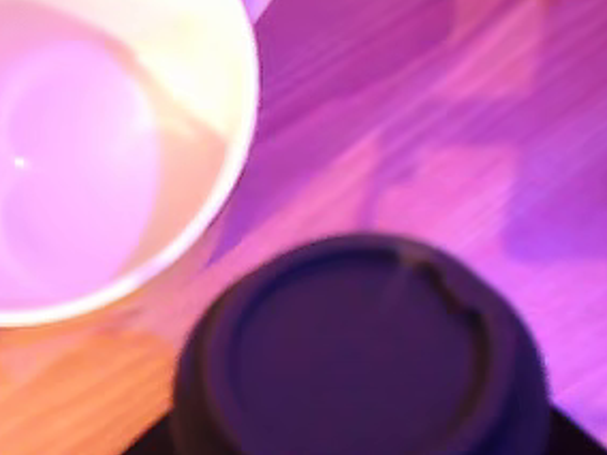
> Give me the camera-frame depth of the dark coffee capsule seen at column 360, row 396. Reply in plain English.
0.075 metres.
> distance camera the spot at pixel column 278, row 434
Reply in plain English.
I'd estimate 0.074 metres.
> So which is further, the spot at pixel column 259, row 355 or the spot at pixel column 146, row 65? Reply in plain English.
The spot at pixel column 146, row 65, by depth.
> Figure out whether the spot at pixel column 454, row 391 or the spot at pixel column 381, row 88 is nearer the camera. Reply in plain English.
That would be the spot at pixel column 454, row 391.
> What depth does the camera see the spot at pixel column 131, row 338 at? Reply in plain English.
It's about 0.232 metres away.
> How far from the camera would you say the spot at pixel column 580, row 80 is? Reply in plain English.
Close to 0.246 metres.
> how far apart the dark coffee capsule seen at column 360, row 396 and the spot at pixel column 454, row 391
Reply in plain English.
About 0.007 metres.
